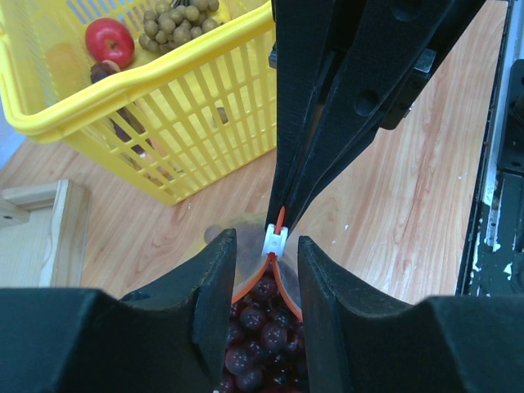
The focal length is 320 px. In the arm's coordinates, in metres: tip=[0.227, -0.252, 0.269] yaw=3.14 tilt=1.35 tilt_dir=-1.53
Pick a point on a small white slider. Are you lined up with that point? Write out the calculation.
Small white slider: at (274, 239)
Going straight down, the gripper lands at: (265, 239)
Error right in the image ≈ 0.005 m
Error up in the image ≈ -0.002 m
Image right, in the arm's axes = (cos(yaw), sin(yaw)) = (cos(3.14), sin(3.14)) = (-1.000, 0.002)
Image up, in the arm's axes = (-sin(yaw), cos(yaw)) = (-0.002, -1.000)
Move = error right · image right + error up · image up = 0.005 · (-1.000, 0.002) + (-0.002) · (-0.002, -1.000) = (-0.005, 0.002) m
New position = tip + move = (0.227, -0.252) + (-0.005, 0.002) = (0.222, -0.250) m
Distance to move = √((-0.005)² + 0.002²) = 0.005 m
Lined up (within 0.02 m)? 0.005 < 0.02, so yes
